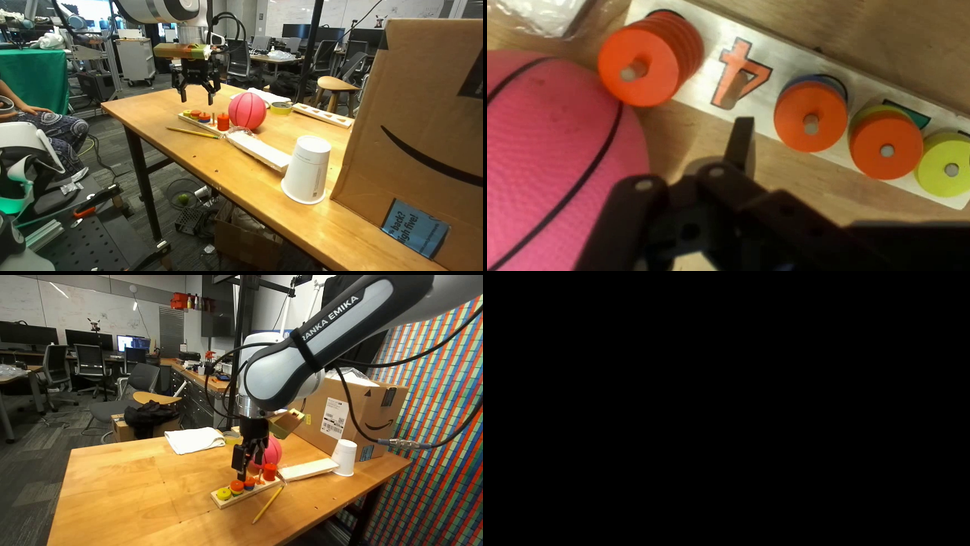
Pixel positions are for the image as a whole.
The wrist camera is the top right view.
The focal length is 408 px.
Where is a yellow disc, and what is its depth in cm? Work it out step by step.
Position in the image: (939, 181)
Edge pixels: (937, 131), (951, 198)
Span in the image = √((951 − 937)² + (198 − 131)²) = 68 px
Actual span ≈ 3.8 cm
Depth = focal length × actual span / span in the image = 408 × 3.8 / 68 = 22.8 cm
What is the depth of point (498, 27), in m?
0.227
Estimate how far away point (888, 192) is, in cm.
24.9
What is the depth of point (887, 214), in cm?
25.3
